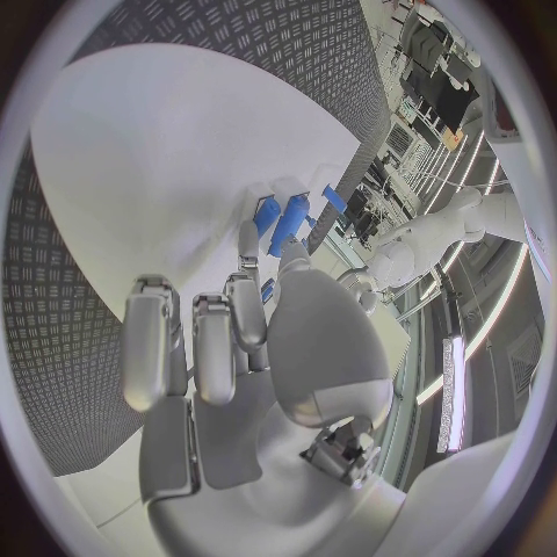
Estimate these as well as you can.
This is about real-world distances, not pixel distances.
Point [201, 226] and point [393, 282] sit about 39.9 centimetres from each other.
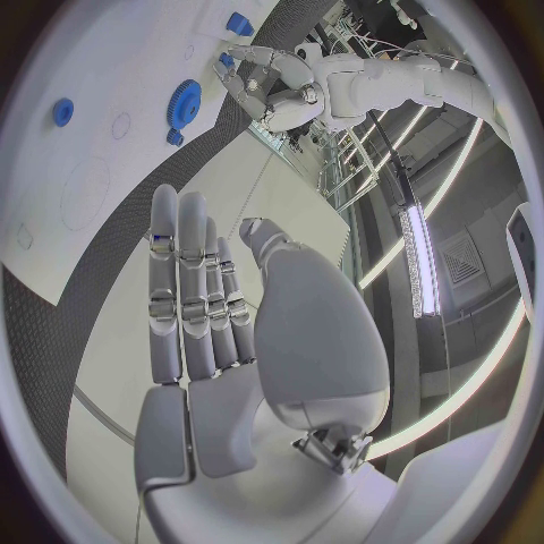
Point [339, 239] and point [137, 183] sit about 139.5 centimetres from each other.
